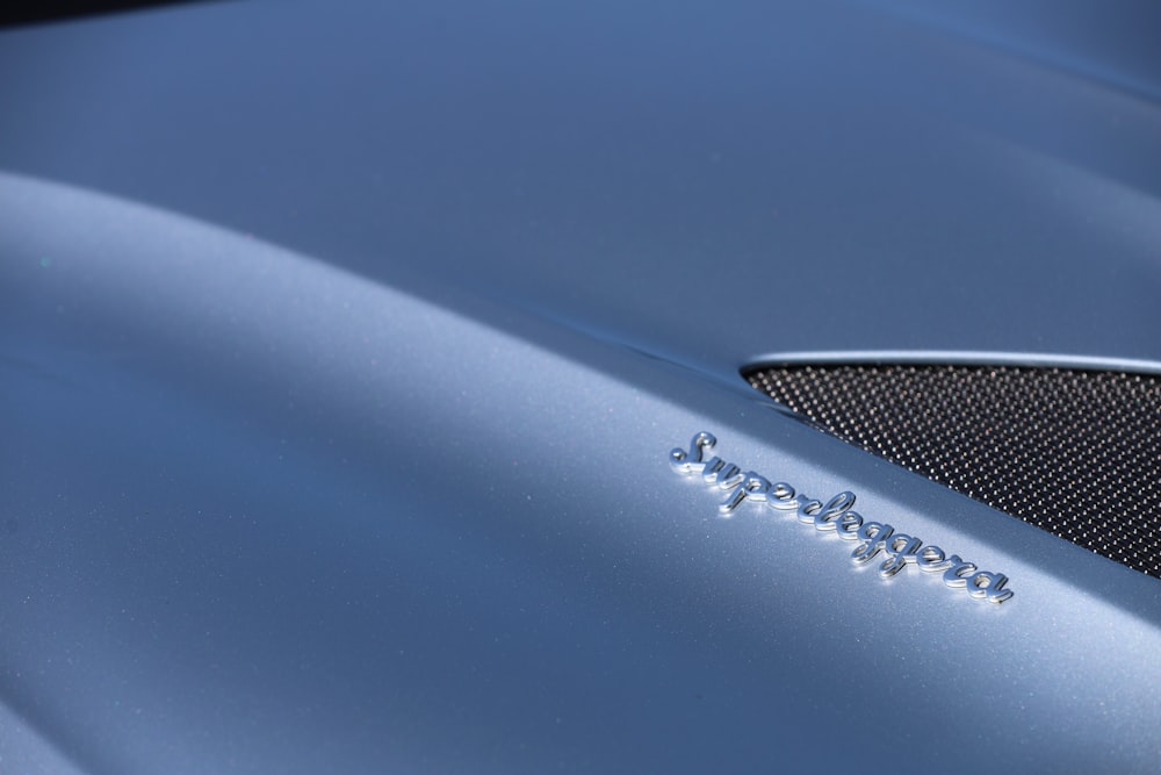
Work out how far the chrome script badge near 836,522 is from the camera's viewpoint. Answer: 60.7 cm
